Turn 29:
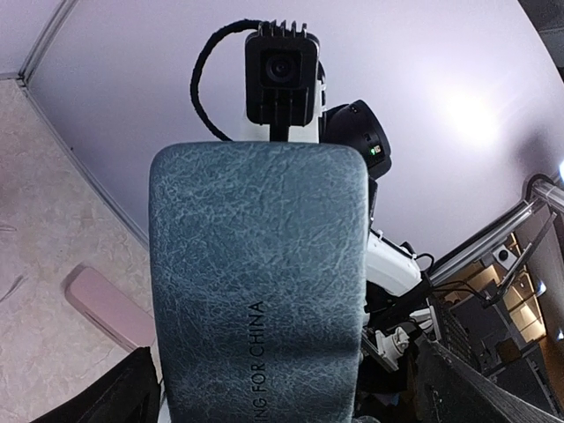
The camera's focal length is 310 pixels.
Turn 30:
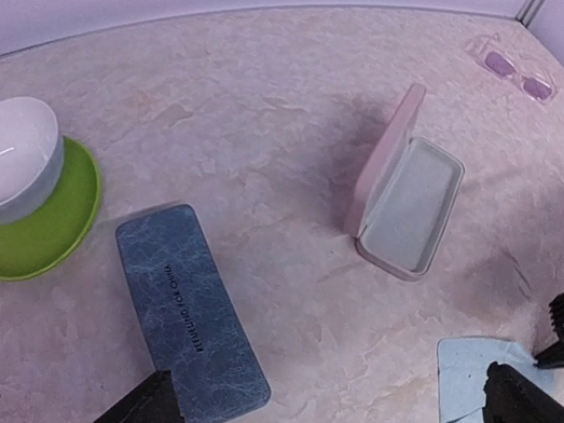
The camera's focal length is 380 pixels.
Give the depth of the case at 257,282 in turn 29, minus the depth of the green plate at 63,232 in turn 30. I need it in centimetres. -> -18.4
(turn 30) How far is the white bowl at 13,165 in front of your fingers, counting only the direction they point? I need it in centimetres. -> 19.5
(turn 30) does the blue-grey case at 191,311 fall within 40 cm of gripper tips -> yes
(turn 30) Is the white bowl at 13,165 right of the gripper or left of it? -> left
